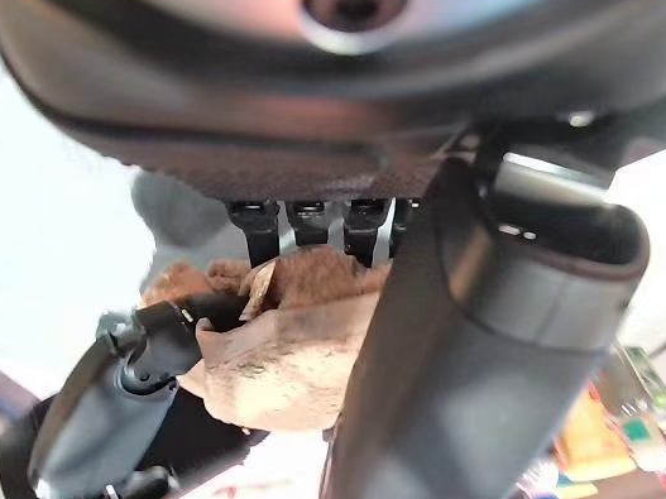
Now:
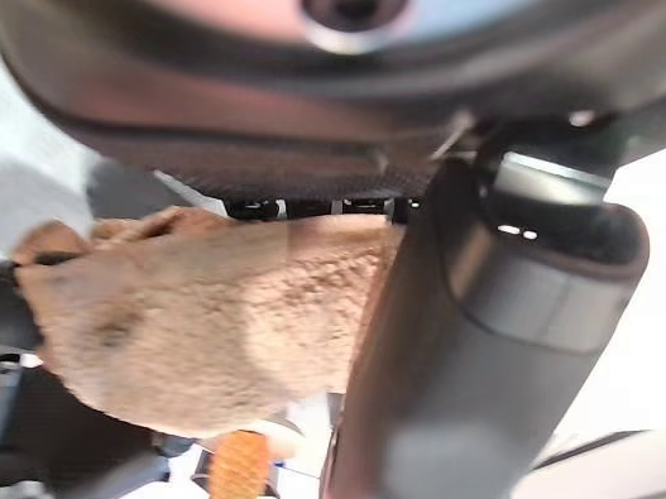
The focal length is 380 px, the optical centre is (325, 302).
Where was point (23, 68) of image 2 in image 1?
on the gripper
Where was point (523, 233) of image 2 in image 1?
on the gripper
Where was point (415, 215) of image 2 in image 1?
on the gripper
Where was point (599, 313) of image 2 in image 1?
on the gripper
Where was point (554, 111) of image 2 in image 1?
on the gripper
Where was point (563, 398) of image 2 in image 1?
on the gripper
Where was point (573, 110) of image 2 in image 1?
on the gripper
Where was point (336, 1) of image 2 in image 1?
on the gripper
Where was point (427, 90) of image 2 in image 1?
on the gripper
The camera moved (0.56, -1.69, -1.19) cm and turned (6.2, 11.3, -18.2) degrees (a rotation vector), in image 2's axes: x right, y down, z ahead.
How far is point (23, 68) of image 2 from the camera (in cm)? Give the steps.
Match in image 1: it moves with the camera, so can't triangulate
Estimated depth: about 4.9 cm
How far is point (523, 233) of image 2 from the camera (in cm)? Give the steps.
Match in image 1: it moves with the camera, so can't triangulate
Estimated depth: about 5.4 cm
